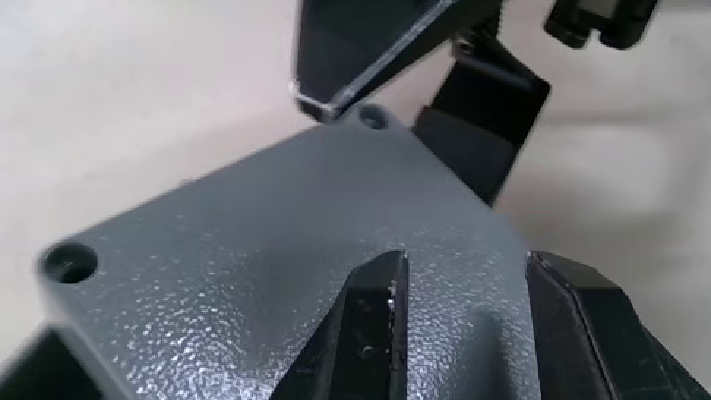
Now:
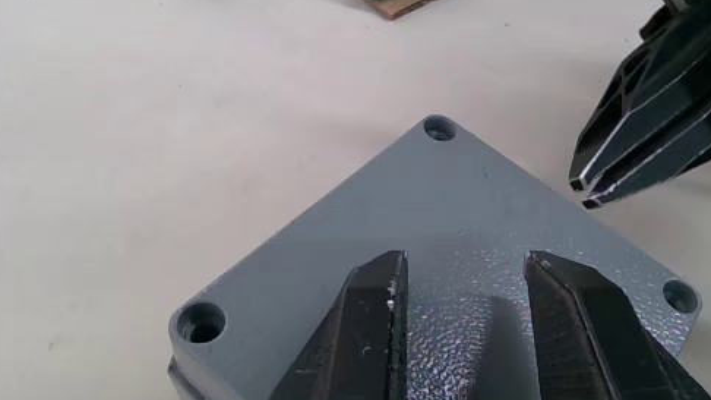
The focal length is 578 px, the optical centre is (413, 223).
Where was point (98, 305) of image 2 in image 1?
out of view
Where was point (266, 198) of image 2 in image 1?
[37, 244]
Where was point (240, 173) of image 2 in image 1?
[0, 223]
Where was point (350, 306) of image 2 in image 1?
on the gripper
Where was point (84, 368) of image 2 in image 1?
out of view
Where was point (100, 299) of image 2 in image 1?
out of view
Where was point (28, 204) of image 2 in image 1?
out of view
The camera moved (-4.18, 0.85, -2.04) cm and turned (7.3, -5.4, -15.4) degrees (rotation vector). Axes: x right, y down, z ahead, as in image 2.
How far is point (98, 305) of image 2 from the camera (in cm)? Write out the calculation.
In image 1: out of view, so can't triangulate
Depth by eye ≈ 15.5 cm
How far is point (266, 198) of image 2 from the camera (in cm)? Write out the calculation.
In image 1: (37, 244)
Lens distortion: small
Corrected for the turn = (37, 244) rotated by (-7.3, 5.4, 15.4) degrees = (107, 225)
Shift in x = 107 - 266 = -159 px
Pixels from centre = 107 - 413 = -306 px
Depth = (focal length × move right - pixels from centre × move ahead) / shift = (578 × (-4.18) - (-306) × (-2.04)) / (-159) = (-2416.04 - 624.24) / (-159) = -3040.28 / (-159) = 19.1 cm
